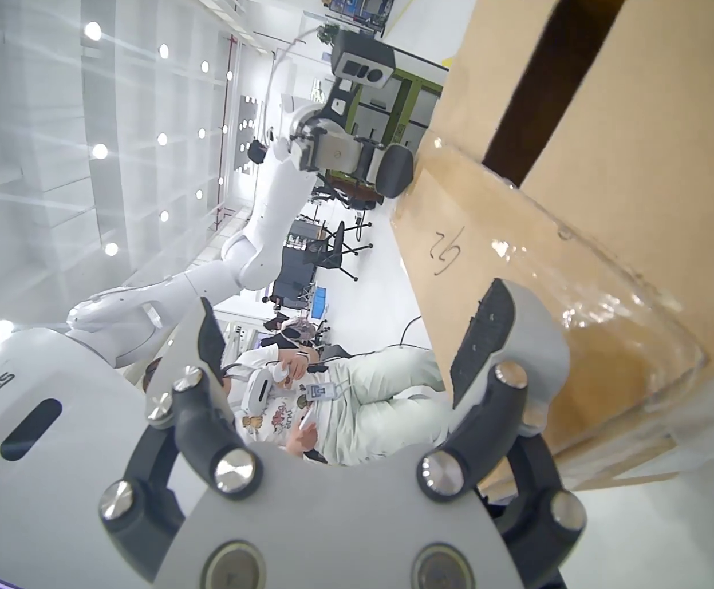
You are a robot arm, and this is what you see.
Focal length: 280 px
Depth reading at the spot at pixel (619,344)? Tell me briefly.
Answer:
Depth: 8.7 centimetres.
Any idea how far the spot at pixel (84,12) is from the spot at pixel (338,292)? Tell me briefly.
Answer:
That's roughly 463.6 centimetres.
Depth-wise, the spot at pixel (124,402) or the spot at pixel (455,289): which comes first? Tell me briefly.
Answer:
The spot at pixel (455,289), it seems.
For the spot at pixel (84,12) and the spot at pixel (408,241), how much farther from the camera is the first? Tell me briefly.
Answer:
Depth difference is 220.9 centimetres.
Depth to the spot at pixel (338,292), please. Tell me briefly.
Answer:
It's about 401.9 centimetres away.
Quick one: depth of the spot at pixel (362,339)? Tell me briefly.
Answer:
271.5 centimetres or so.
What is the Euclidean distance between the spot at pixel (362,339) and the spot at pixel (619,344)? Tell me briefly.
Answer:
It comes to 266.5 centimetres.
